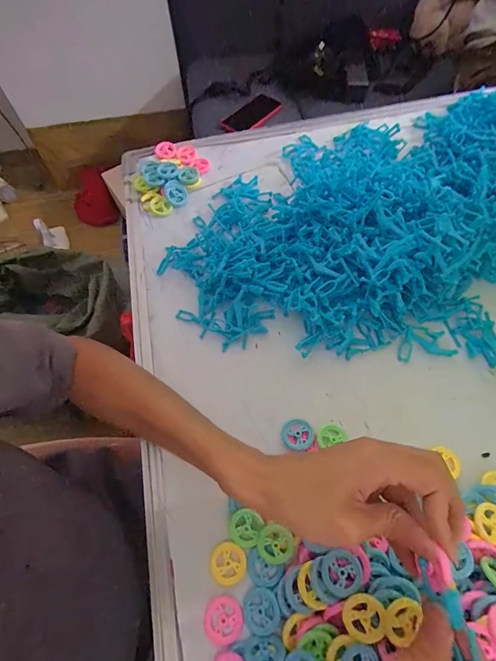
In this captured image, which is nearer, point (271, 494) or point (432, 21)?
point (271, 494)

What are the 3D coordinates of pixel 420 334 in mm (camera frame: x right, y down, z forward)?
(180, 4, 369)

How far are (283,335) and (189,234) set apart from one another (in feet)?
0.615

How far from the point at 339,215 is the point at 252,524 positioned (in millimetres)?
329

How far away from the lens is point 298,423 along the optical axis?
33.6 centimetres

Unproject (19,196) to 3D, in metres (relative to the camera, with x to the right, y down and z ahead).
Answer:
(-0.823, -0.482, 1.269)

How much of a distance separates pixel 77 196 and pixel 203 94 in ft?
1.887

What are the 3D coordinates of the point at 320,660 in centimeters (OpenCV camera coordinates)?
(5.0, 22.9, 24.5)

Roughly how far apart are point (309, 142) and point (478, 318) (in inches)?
13.32

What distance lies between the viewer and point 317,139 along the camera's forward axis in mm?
540

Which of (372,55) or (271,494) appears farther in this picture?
(372,55)

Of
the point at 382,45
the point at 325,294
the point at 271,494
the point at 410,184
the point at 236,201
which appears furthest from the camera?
the point at 382,45

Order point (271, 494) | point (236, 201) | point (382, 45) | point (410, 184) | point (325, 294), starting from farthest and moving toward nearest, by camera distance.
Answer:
point (382, 45) → point (236, 201) → point (410, 184) → point (325, 294) → point (271, 494)

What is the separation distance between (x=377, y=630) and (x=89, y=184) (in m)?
1.361

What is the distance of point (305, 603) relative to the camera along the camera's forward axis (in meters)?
0.261

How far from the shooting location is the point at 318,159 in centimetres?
49.1

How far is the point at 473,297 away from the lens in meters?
0.387

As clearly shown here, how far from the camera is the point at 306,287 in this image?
376 millimetres

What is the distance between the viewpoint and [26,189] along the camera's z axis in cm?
129.9

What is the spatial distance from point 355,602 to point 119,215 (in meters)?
1.283

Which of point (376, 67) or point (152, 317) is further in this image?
point (376, 67)

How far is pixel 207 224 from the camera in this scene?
1.503 feet

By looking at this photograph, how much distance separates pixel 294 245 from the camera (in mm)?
400
